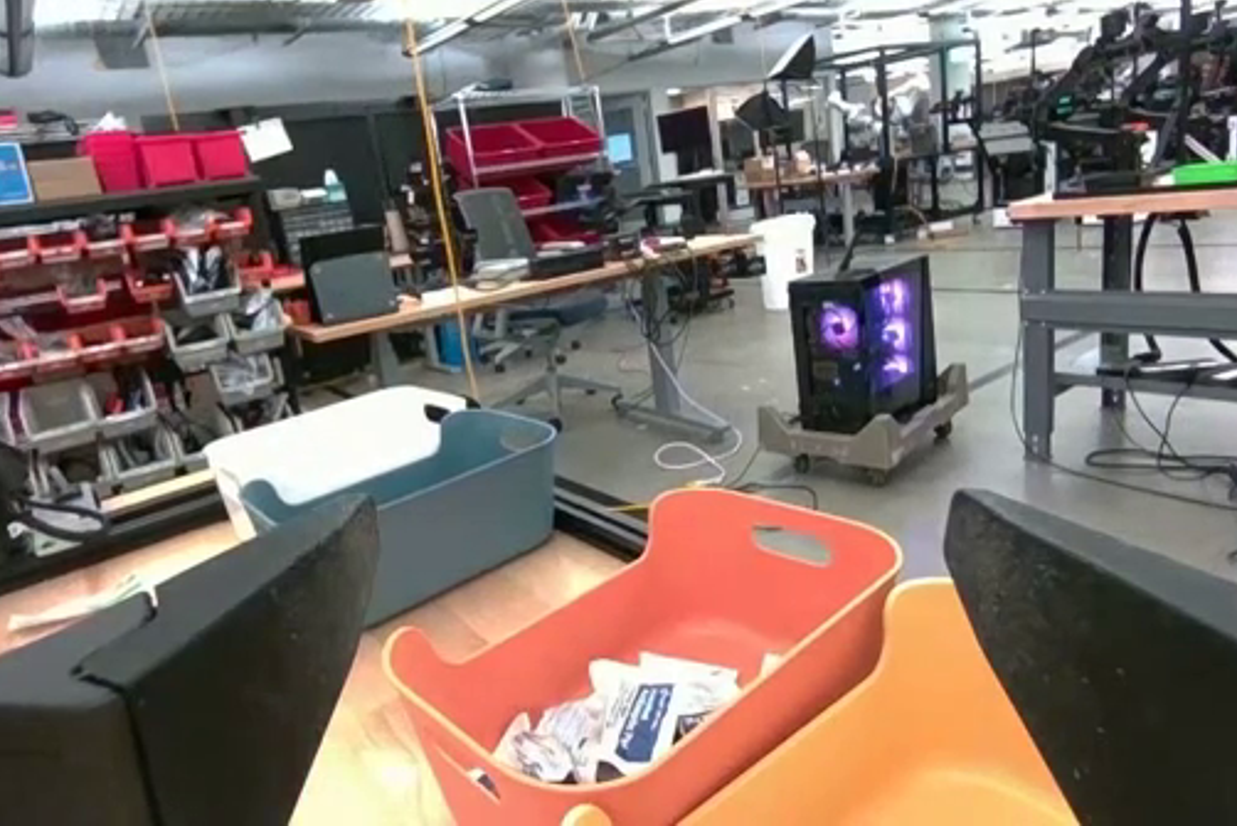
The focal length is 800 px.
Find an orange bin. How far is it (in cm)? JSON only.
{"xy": [718, 602], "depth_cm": 43.8}
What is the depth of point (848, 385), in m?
2.556
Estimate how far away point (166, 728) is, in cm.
6.2
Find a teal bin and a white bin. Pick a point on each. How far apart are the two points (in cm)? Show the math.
Teal bin: pixel (462, 501), depth: about 52.0 cm
White bin: pixel (346, 442), depth: about 69.3 cm
Offset across the image: about 13.0 cm
Depth offset = 69.3 - 52.0 = 17.3 cm
Distance = sqrt(offset across the image^2 + depth offset^2) = sqrt(13.0^2 + 17.3^2) = 21.6 cm
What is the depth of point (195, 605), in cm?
7.1
